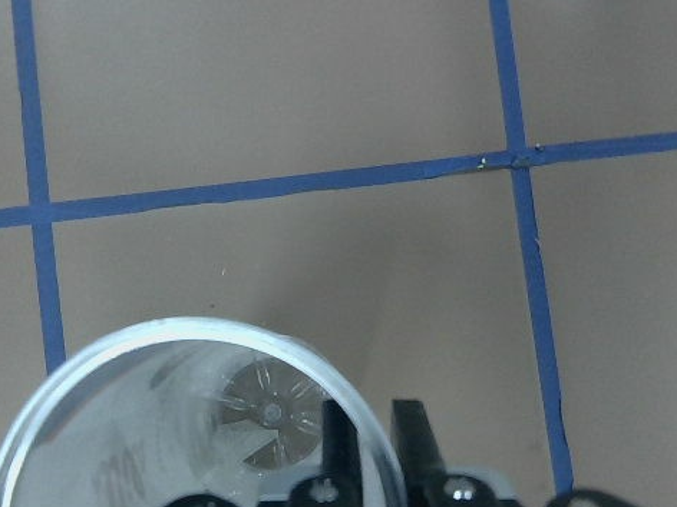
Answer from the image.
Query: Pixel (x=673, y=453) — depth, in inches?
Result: Around 13.8 in.
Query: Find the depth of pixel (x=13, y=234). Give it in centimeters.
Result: The depth is 34.0 cm.
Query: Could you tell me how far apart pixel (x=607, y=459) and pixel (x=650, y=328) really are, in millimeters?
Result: It comes to 75 mm.
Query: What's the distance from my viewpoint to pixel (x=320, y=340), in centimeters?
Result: Maybe 34.6 cm.
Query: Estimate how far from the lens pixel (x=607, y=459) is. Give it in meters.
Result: Its depth is about 0.347 m.
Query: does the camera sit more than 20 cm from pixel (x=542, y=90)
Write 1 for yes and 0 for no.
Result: 1
